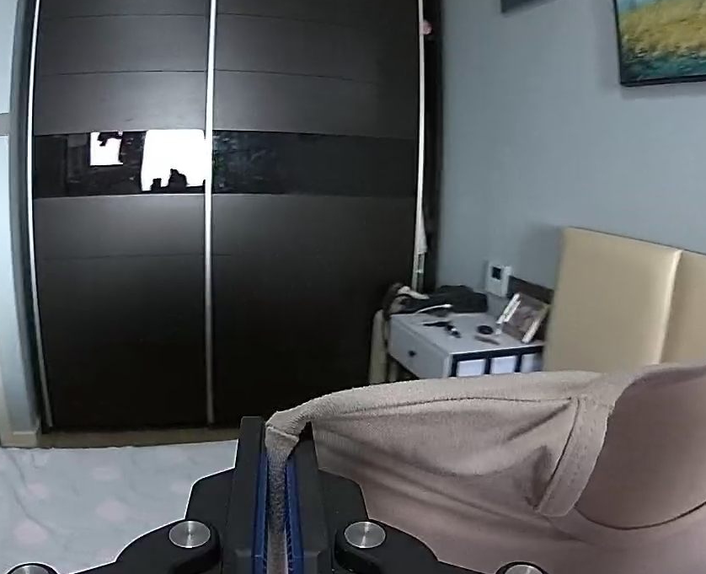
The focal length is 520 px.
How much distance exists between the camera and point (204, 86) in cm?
177.5

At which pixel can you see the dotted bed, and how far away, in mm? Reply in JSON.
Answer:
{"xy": [35, 501], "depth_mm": 814}

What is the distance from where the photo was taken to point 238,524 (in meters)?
0.077

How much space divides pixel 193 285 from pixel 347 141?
33.03 inches

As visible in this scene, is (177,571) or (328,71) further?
(328,71)

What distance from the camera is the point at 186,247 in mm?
1865

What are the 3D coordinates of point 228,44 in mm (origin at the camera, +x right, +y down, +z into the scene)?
(-446, -929, 1776)

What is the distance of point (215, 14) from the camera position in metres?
1.731

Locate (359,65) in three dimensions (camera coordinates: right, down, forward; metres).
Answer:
(0.048, -0.907, 1.994)

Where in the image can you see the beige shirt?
(608, 484)

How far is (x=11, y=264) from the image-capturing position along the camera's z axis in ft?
5.073

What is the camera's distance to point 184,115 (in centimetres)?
177.1

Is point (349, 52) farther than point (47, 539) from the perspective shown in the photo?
Yes

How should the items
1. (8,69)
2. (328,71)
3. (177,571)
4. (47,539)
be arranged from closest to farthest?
(177,571) → (47,539) → (8,69) → (328,71)

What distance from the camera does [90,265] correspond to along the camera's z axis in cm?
172.8

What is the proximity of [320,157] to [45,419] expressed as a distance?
1.536 meters

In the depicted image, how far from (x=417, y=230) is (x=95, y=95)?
1420mm

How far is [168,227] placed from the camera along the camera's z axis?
1.823m

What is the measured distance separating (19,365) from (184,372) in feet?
2.158
